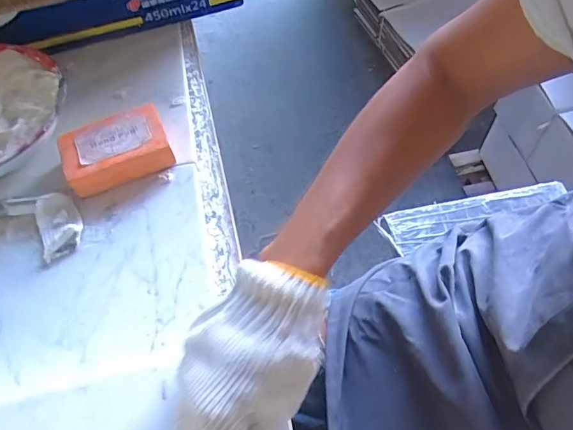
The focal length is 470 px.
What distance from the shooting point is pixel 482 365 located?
390 mm

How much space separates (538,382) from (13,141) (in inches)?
18.53

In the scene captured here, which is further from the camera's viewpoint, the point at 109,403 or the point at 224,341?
the point at 109,403

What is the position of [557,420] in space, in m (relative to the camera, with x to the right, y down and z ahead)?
(0.183, 0.139, 0.315)

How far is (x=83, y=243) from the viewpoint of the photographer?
432 mm

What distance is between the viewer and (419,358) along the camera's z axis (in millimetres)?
416

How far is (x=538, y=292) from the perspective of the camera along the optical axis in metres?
0.35

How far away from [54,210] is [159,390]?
19.8 cm

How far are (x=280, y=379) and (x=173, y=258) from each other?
17.7 cm

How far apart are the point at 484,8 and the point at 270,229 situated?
1.10 metres

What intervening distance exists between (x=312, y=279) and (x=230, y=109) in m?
1.42

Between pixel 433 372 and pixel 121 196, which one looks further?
pixel 121 196

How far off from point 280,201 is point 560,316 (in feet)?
3.72

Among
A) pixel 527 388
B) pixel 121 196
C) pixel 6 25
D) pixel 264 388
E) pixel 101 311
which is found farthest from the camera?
pixel 6 25

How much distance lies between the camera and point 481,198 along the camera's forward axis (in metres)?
0.61

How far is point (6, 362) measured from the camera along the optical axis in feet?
1.27

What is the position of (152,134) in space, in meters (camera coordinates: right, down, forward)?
(-0.124, -0.076, 0.451)

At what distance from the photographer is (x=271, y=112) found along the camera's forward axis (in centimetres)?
164.6

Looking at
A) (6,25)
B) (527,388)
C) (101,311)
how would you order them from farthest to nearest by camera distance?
(6,25) → (101,311) → (527,388)

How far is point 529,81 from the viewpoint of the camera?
30.6cm

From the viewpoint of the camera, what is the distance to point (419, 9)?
4.919ft

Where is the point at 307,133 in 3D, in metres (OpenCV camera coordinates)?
(0.072, -0.272, 1.562)

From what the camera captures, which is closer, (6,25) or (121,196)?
(121,196)
